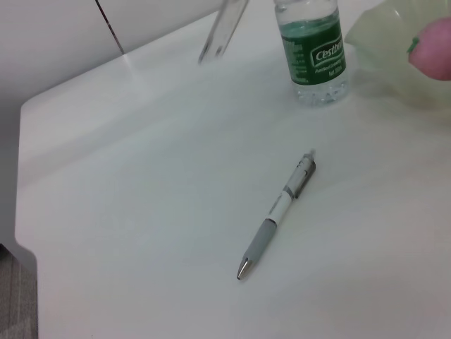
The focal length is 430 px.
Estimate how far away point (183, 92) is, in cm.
60.1
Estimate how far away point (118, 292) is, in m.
0.354
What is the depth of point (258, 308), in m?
0.301
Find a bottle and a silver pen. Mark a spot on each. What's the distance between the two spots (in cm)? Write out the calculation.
Bottle: at (309, 22), depth ≈ 40.9 cm
Silver pen: at (306, 167), depth ≈ 39.0 cm
Offset in the image plane ≈ 13.8 cm
Depth offset = 40.9 − 39.0 = 1.9 cm
Total distance = √(offset in the image plane² + depth offset²) = √(13.8² + 1.9²) = 13.9 cm
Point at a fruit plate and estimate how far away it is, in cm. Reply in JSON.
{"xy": [382, 33], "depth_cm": 46.8}
